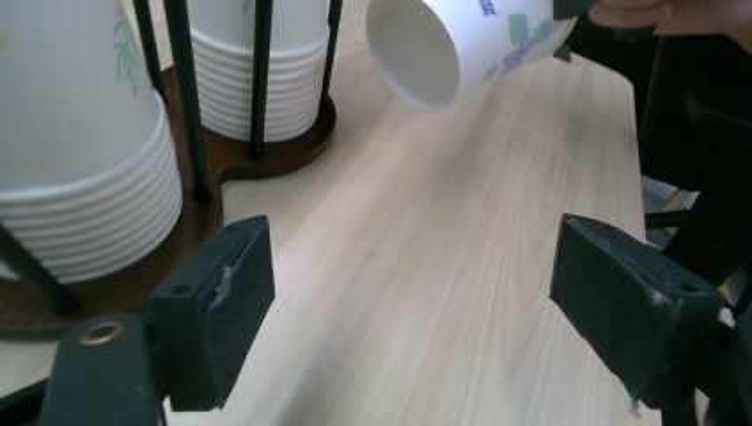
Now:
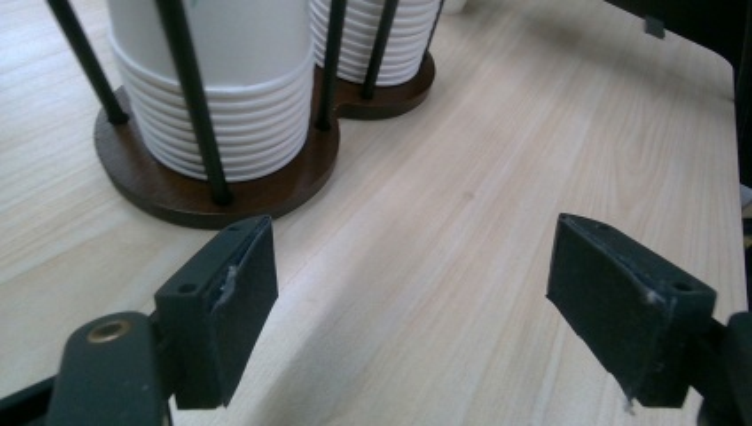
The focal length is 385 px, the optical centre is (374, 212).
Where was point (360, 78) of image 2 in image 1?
[246, 136]
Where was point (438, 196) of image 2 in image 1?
[338, 259]
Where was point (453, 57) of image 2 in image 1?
[359, 98]
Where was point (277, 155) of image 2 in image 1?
[139, 242]
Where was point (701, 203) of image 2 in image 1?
hidden
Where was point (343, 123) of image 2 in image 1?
[230, 187]
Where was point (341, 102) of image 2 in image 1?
[226, 164]
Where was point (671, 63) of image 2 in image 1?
[577, 86]
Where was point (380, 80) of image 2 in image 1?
[269, 137]
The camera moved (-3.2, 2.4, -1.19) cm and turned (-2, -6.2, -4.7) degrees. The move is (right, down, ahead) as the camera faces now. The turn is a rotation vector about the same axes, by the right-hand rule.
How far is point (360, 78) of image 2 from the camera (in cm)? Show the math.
Same point in image 1: (246, 136)
Lens distortion: small
Without the rotation = (246, 136) rotated by (2, 6.2, 4.7) degrees = (297, 116)
Disparity in x = 297 - 360 = -63 px
Pixels from centre = 297 - 374 = -77 px
Depth = (focal length * move right - pixels from centre * move ahead) / disparity = (385 * (-3.2) - (-77) * (-1.19)) / (-63) = (-1232 - 91.63) / (-63) = -1323.63 / (-63) = 21.0 cm
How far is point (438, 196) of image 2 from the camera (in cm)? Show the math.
Same point in image 1: (338, 259)
Lens distortion: small
Without the rotation = (338, 259) rotated by (2, 6.2, 4.7) degrees = (377, 244)
Disparity in x = 377 - 438 = -61 px
Pixels from centre = 377 - 374 = 3 px
Depth = (focal length * move right - pixels from centre * move ahead) / disparity = (385 * (-3.2) - 3 * (-1.19)) / (-61) = (-1232 - (-3.57)) / (-61) = -1228.43 / (-61) = 20.1 cm
